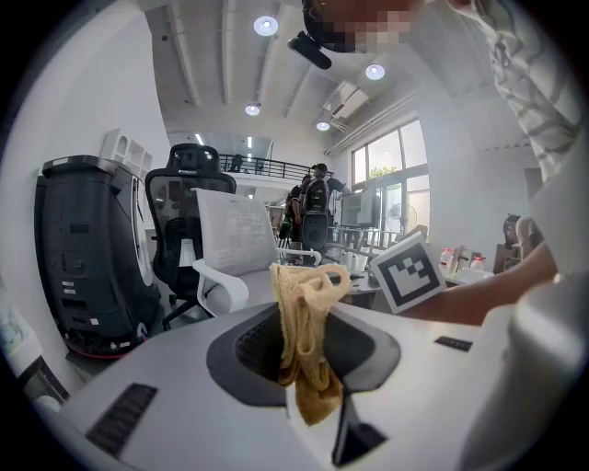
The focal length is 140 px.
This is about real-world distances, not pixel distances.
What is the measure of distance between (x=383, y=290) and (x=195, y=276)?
878 mm

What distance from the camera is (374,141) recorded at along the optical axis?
442.8 cm

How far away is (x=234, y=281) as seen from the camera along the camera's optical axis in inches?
13.06

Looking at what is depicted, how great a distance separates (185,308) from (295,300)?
3.907 ft

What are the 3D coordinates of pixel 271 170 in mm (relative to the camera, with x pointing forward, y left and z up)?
(5618, 1084, 2769)

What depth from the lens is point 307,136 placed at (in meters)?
5.660

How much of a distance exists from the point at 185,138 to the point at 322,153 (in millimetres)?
6268

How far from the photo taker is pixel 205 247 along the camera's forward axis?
1.620ft

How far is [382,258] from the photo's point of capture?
13.2 cm

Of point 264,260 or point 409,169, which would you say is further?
point 409,169

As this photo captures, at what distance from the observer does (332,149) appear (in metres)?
5.657

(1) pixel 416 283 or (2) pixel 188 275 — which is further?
(2) pixel 188 275

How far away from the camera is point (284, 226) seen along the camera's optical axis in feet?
7.144

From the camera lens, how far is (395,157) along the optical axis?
12.326 ft

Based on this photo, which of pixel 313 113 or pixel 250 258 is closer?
pixel 250 258

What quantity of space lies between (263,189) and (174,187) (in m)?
5.400

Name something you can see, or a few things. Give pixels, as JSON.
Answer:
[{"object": "bunched yellow cloth", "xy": [305, 309]}]

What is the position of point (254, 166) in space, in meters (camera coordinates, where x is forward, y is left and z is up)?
(5.368, 1.793, 2.901)
